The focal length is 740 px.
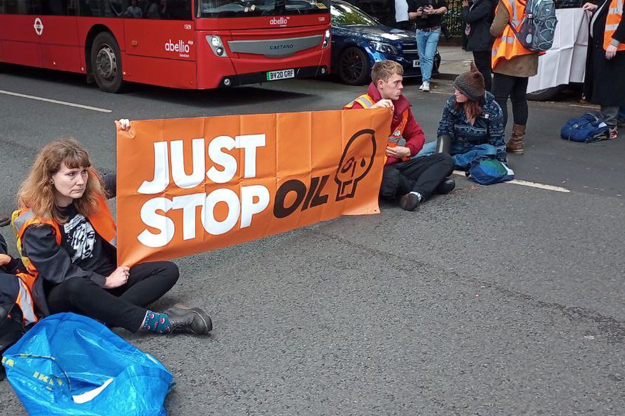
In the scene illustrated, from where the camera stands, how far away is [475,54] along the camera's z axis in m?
9.44

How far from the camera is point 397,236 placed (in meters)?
5.31

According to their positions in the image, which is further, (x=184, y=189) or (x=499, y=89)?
(x=499, y=89)

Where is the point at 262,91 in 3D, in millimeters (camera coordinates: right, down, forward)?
(-873, -2043, 12828)

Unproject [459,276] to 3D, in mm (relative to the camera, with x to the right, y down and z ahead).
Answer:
(889, 417, 4585)

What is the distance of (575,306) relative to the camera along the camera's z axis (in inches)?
164

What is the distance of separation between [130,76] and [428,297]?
28.0ft

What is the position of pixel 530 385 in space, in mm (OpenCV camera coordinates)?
(954, 779, 3347)

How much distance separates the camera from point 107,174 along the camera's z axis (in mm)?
4374

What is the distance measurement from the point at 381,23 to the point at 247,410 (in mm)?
12203

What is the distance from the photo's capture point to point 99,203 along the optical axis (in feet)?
12.8

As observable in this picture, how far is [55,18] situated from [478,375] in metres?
11.7

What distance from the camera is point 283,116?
5.02 m

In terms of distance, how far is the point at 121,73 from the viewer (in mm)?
11795

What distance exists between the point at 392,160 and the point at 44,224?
324cm

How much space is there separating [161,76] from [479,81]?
6.18 metres

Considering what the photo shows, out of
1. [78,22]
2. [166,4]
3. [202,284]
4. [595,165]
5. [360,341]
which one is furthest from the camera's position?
[78,22]

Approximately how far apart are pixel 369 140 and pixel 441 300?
5.78 feet

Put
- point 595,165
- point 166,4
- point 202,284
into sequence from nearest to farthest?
1. point 202,284
2. point 595,165
3. point 166,4

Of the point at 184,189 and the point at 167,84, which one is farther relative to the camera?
the point at 167,84

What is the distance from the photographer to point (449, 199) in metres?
6.19

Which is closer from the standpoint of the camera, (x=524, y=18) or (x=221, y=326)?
(x=221, y=326)

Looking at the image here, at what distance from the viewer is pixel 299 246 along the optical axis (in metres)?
5.11
